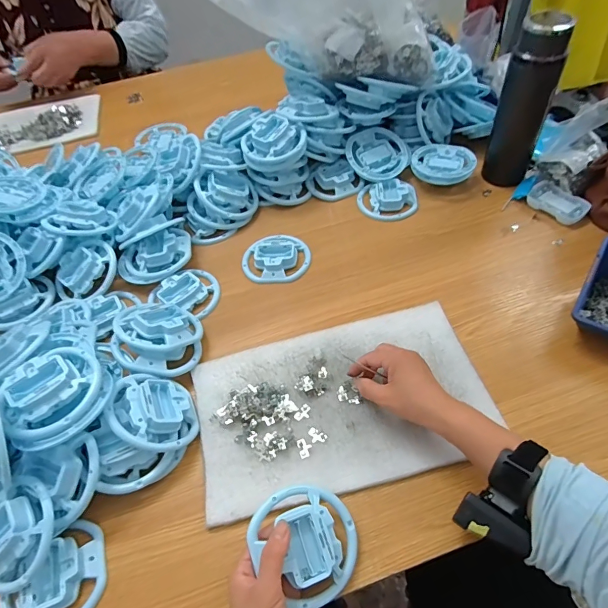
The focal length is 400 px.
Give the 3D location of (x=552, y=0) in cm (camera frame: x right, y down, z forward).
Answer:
(86.9, -103.9, 146.8)

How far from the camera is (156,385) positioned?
470 millimetres

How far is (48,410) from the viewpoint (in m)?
0.405

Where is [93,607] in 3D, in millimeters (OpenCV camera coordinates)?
(-200, 291, 368)

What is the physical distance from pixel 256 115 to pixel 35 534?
635mm

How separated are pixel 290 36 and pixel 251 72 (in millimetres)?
406

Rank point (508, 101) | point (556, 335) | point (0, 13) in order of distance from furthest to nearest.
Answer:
point (0, 13) → point (508, 101) → point (556, 335)

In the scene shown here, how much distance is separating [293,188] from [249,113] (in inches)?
5.37

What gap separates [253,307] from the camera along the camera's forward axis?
1.921 ft

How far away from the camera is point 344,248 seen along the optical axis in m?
0.640

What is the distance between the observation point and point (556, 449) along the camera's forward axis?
0.409 m

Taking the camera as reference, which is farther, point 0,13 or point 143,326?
point 0,13

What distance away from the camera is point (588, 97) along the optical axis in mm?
697

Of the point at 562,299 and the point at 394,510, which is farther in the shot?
the point at 562,299

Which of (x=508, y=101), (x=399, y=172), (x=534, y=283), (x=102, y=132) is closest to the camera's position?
(x=534, y=283)

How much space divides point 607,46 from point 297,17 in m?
1.464

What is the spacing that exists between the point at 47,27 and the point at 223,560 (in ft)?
4.207

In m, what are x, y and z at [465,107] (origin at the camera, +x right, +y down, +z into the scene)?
(0.290, -0.343, 0.740)

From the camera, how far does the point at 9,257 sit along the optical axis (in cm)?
61.1

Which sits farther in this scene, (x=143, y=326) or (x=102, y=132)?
(x=102, y=132)

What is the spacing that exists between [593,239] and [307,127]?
1.551 feet

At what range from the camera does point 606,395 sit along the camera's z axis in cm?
43.4

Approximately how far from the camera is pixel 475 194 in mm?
678
